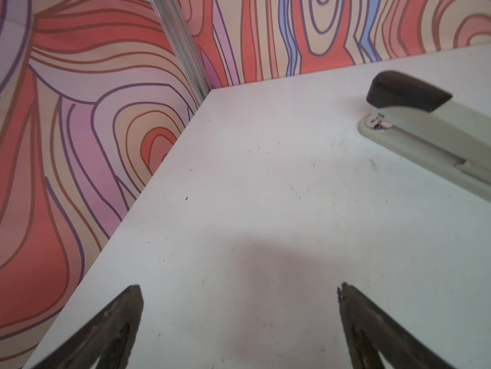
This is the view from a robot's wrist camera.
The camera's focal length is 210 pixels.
(1) from the fingertips, is the grey stapler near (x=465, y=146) under 36 centimeters away
(Y/N)
Solution: Y.
